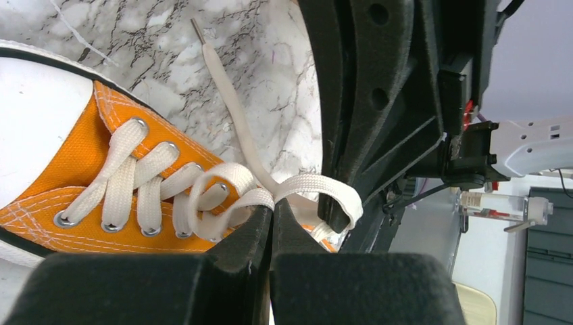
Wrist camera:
Range to pixel (245, 70) (centimetres)? Reply in plain English. Answer: The camera depth at pixel (245, 70) is 23.8cm.
Say the depth of pixel (407, 105). (in centimetres) Reply in plain English. Answer: Measured from the camera, pixel (407, 105) is 14.7cm away.
If I'm looking through this camera, how far away is pixel (63, 115) (centimetres)? Reply in plain English. Answer: The camera depth at pixel (63, 115) is 11.2cm.
I'm trying to tell which is farther from the camera, pixel (494, 222) or pixel (499, 73). Reply in plain English. Answer: Of the pair pixel (494, 222) and pixel (499, 73), the one farther out is pixel (494, 222).
Is pixel (471, 269) farther from the camera than pixel (330, 90), or is it the other way around? Reply in plain English. Answer: For pixel (471, 269) versus pixel (330, 90), the deeper object is pixel (471, 269).
